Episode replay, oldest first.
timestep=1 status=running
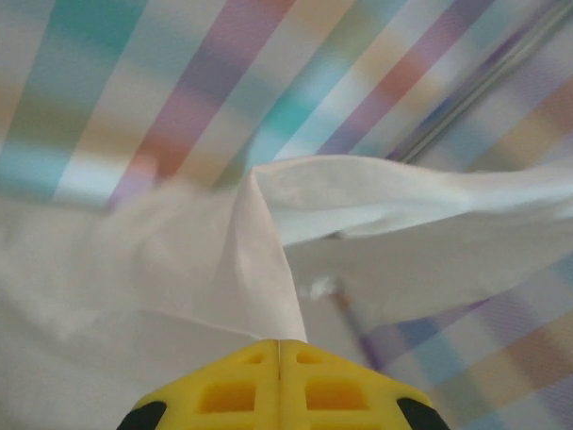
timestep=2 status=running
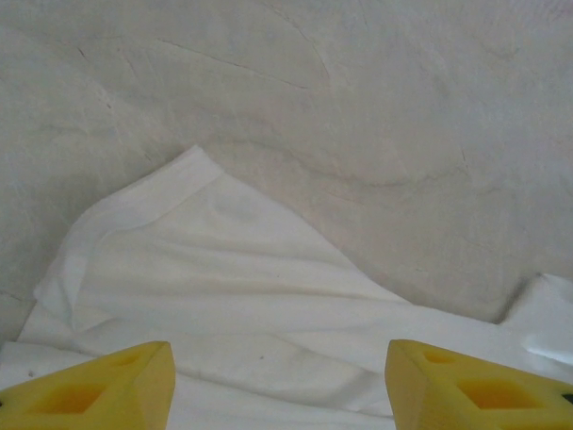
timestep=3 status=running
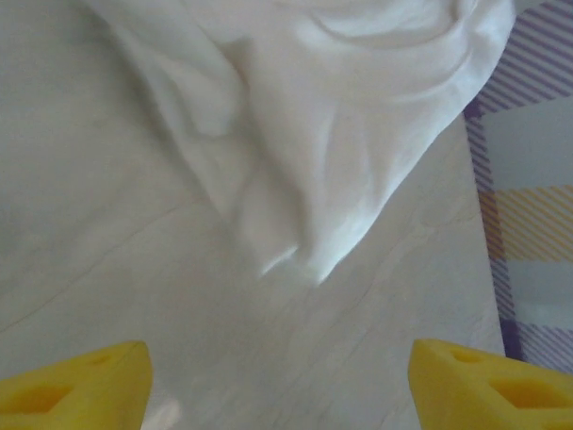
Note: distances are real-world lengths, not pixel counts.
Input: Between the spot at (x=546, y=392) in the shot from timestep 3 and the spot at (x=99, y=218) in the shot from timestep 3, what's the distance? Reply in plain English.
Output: Approximately 14.4 cm.
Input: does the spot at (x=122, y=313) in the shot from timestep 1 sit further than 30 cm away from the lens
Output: Yep.
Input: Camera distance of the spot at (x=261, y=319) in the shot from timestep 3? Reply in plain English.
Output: I'd say 19.0 cm.
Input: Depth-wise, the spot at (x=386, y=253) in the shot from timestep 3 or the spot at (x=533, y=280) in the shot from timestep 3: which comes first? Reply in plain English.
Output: The spot at (x=386, y=253) in the shot from timestep 3, by the look of it.
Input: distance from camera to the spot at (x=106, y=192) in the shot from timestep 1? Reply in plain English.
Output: Depth: 65.0 cm.
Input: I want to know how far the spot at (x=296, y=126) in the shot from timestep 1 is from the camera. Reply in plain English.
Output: 72.6 cm or so.
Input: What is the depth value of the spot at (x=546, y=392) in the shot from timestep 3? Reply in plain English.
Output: I'd say 6.8 cm.
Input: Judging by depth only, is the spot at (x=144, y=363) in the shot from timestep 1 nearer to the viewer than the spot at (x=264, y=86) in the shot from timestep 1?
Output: Yep.
